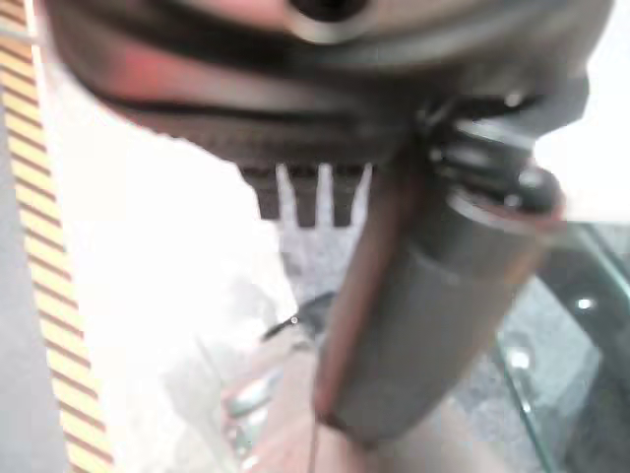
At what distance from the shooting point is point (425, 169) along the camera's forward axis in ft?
0.169

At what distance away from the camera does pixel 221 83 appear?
51mm

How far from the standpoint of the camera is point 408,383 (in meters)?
0.068

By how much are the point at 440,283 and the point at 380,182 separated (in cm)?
2.6

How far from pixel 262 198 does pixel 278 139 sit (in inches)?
2.91

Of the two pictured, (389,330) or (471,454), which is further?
(471,454)

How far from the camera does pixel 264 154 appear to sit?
69mm

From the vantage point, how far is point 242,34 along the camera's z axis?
44 millimetres

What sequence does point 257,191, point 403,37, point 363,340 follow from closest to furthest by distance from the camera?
point 403,37
point 363,340
point 257,191

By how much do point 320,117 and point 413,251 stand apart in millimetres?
31

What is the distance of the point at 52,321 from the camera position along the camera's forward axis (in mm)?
652

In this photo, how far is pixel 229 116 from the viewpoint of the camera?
0.058 metres

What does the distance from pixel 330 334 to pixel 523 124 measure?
62 millimetres

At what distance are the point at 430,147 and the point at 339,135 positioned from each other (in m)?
0.018

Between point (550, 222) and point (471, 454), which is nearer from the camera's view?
point (550, 222)

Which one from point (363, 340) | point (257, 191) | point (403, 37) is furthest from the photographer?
point (257, 191)

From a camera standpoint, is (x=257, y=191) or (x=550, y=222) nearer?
(x=550, y=222)

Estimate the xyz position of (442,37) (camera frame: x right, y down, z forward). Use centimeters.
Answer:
(1.6, -3.0, 4.2)

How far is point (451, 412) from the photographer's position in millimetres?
98

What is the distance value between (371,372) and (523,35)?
0.067 m

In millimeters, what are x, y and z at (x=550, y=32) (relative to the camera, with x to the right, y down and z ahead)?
(33, -32, 43)

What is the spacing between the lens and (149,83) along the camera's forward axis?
0.052 m

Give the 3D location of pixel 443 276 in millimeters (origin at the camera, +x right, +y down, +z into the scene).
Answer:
(21, 5, 53)
